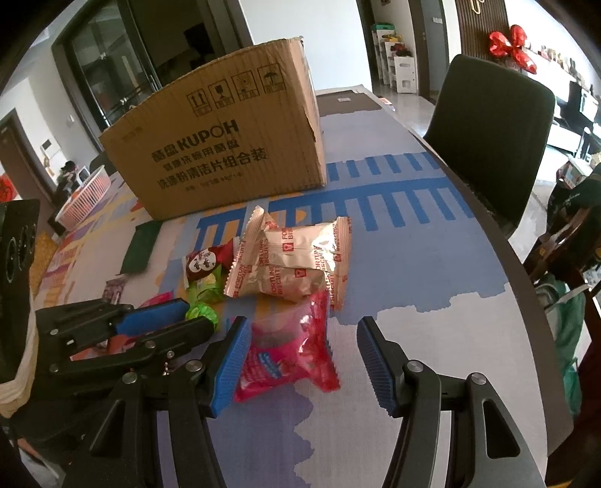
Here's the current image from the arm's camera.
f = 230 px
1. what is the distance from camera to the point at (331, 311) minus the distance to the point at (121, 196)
-26.9 centimetres.
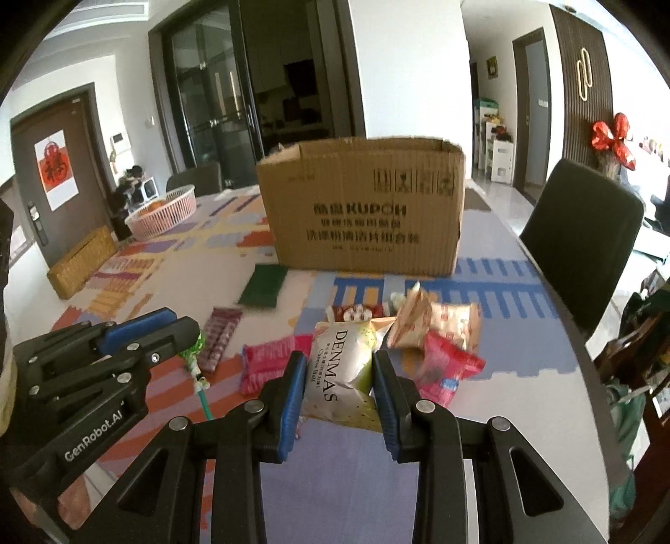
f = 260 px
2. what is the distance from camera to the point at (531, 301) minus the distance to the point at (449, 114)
-81.0 centimetres.
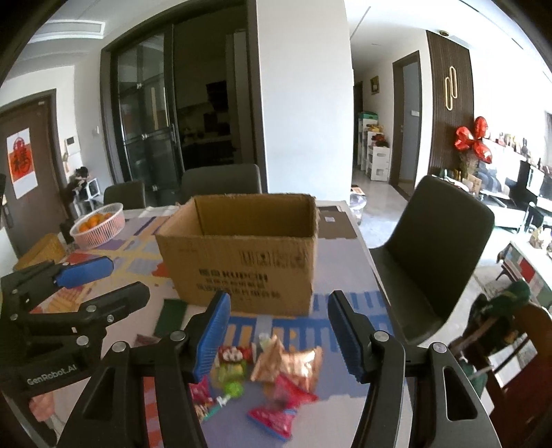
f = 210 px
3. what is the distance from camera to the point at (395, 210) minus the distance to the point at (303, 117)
110.8 centimetres.
